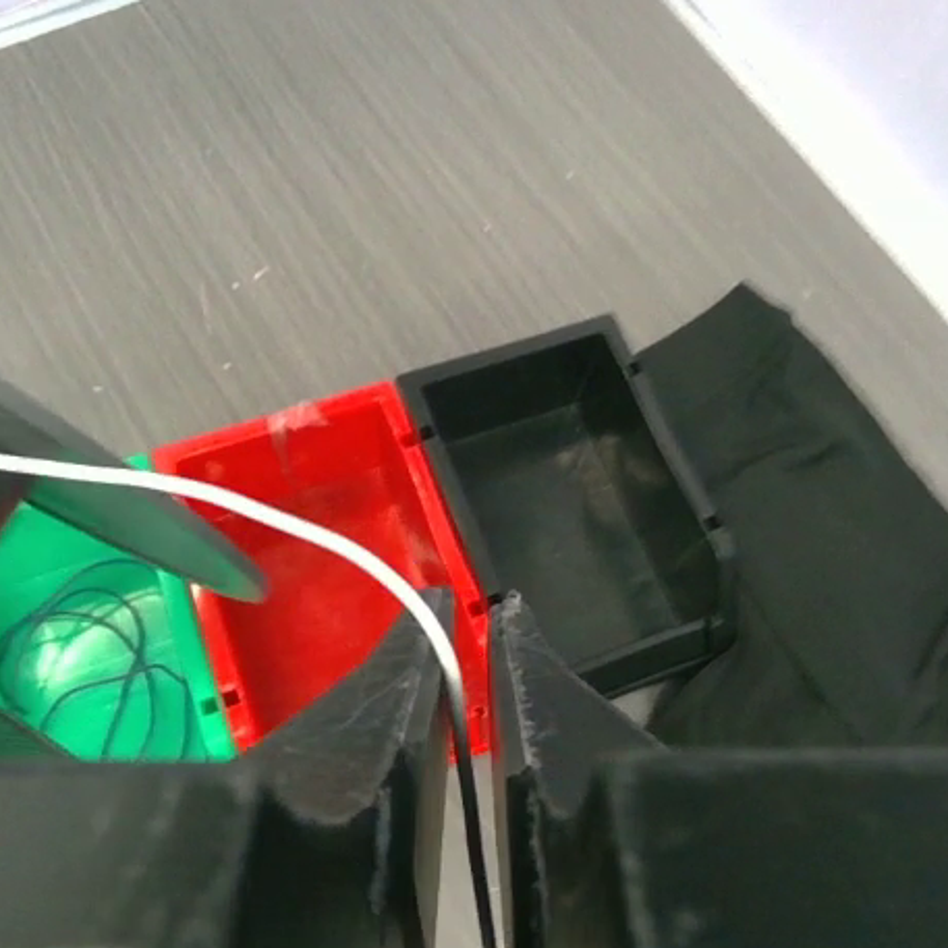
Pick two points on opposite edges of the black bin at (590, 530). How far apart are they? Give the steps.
Physical span ~ 18.3 cm
Opposite edges: (515, 344), (654, 682)
Apparent span = sqrt((654 - 515)**2 + (682 - 344)**2) = 365 px
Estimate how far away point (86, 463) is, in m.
0.161
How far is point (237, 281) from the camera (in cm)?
54.7
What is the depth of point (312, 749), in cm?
8.3
